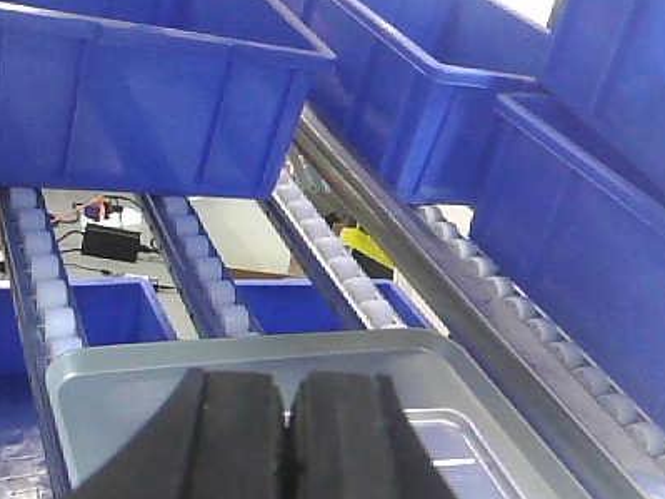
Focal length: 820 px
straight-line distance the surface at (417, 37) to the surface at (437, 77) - 434 mm
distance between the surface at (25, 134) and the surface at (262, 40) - 314 mm
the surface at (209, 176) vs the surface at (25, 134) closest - the surface at (25, 134)
